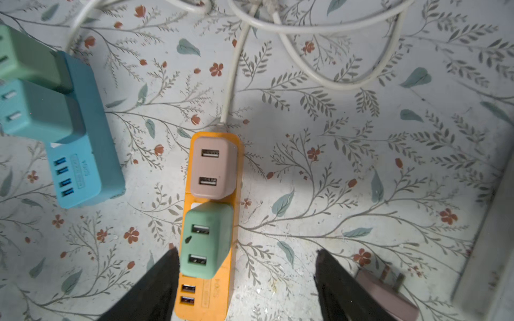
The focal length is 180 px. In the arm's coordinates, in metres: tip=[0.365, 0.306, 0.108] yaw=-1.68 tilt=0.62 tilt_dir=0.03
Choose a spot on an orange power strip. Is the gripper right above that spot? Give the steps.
Orange power strip: at (219, 291)
Going straight down, the gripper lands at: (255, 221)
Offset right in the image ≈ -0.030 m
Offset up in the image ≈ -0.051 m
Image right, in the arm's axes = (cos(yaw), sin(yaw)) = (cos(-1.68), sin(-1.68)) = (-0.109, -0.994)
Image up, in the arm's axes = (-sin(yaw), cos(yaw)) = (0.994, -0.109)
Move = offset right × image right + offset up × image up = -0.030 × (-0.109, -0.994) + (-0.051) × (0.994, -0.109) = (-0.047, 0.035) m
Goal = tip + move = (0.365, 0.306) + (-0.047, 0.035) = (0.318, 0.341) m
Distance to move = √((-0.047)² + 0.035²) = 0.059 m
Lined up (within 0.02 m)? 0.059 ≥ 0.02, so no
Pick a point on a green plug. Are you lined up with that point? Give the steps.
Green plug: at (207, 241)
Going straight down, the gripper lands at: (255, 221)
Offset right in the image ≈ -0.027 m
Offset up in the image ≈ 0.002 m
Image right, in the arm's axes = (cos(yaw), sin(yaw)) = (cos(-1.68), sin(-1.68)) = (-0.109, -0.994)
Image up, in the arm's axes = (-sin(yaw), cos(yaw)) = (0.994, -0.109)
Move = offset right × image right + offset up × image up = -0.027 × (-0.109, -0.994) + 0.002 × (0.994, -0.109) = (0.005, 0.027) m
Goal = tip + move = (0.365, 0.306) + (0.005, 0.027) = (0.370, 0.333) m
Distance to move = √(0.005² + 0.027²) = 0.027 m
Lined up (within 0.02 m)? 0.027 ≥ 0.02, so no
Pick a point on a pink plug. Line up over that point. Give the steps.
Pink plug: at (213, 168)
Going straight down, the gripper lands at: (255, 221)
Offset right in the image ≈ -0.024 m
Offset up in the image ≈ 0.047 m
Image right, in the arm's axes = (cos(yaw), sin(yaw)) = (cos(-1.68), sin(-1.68)) = (-0.109, -0.994)
Image up, in the arm's axes = (-sin(yaw), cos(yaw)) = (0.994, -0.109)
Move = offset right × image right + offset up × image up = -0.024 × (-0.109, -0.994) + 0.047 × (0.994, -0.109) = (0.049, 0.019) m
Goal = tip + move = (0.365, 0.306) + (0.049, 0.019) = (0.414, 0.325) m
Distance to move = √(0.049² + 0.019²) = 0.053 m
Lined up before moving (within 0.02 m)? 0.053 ≥ 0.02, so no
